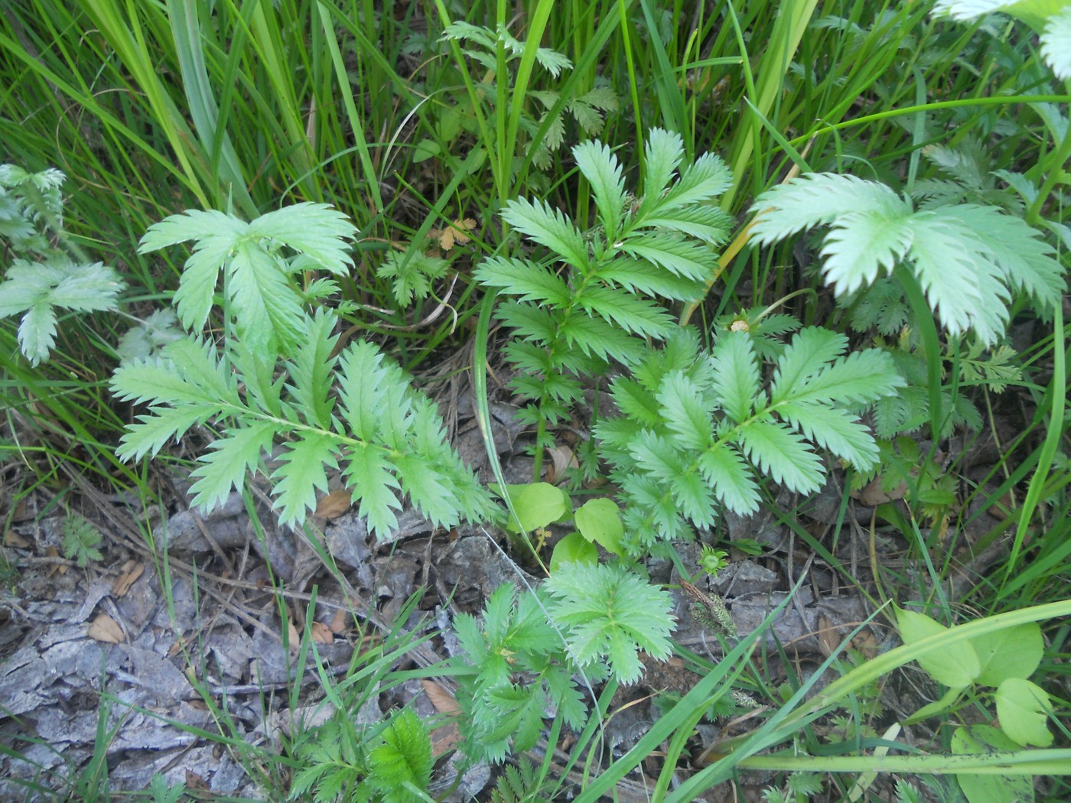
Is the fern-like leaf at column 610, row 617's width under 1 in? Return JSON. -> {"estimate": false}
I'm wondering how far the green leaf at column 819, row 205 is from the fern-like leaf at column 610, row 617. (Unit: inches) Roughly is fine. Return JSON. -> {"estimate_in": 6}
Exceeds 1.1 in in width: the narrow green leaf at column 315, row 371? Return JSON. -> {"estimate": false}
